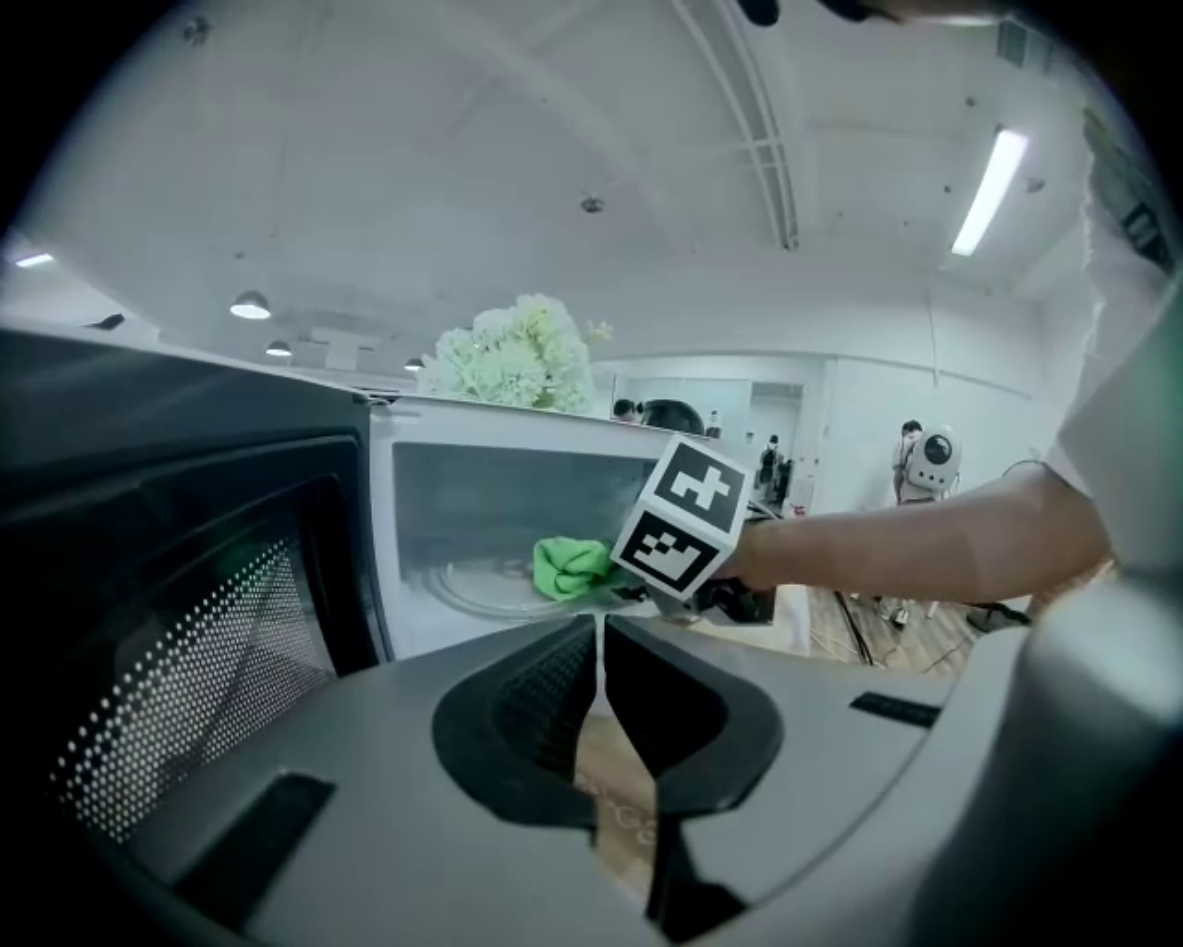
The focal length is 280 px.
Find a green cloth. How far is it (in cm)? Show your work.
Location: (568, 566)
Edges: (572, 539), (572, 598)
Size in pixels = 598 - 539 = 59 px
Physical size ≈ 6.3 cm
Distance = focal length · physical size / size in pixels = 280 · 6.3 / 59 = 29.9 cm
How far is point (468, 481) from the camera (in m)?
0.441
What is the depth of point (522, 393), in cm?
23.3
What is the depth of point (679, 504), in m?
0.158
